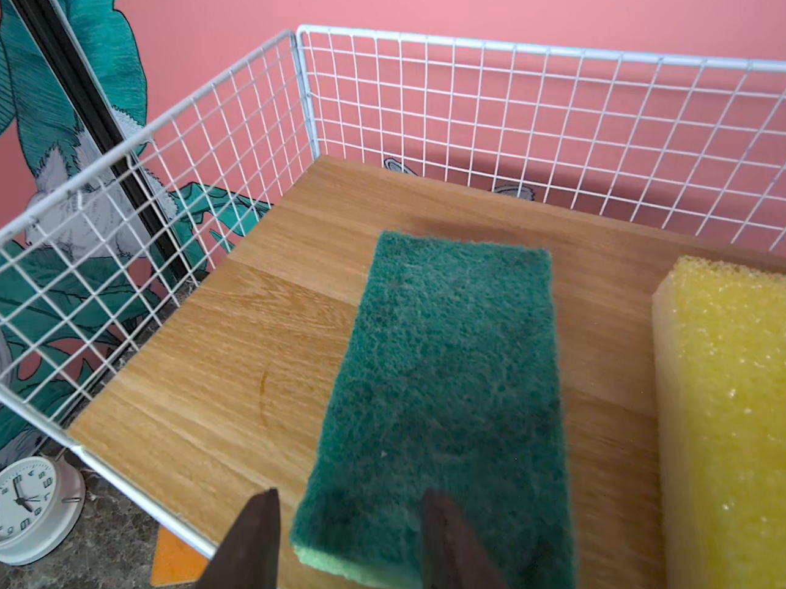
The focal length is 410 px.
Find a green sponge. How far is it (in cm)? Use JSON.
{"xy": [443, 412], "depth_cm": 12.3}
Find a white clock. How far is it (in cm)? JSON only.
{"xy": [27, 509], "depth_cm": 51.6}
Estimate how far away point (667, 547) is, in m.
0.11
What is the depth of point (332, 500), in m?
0.11
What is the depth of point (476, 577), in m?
0.07
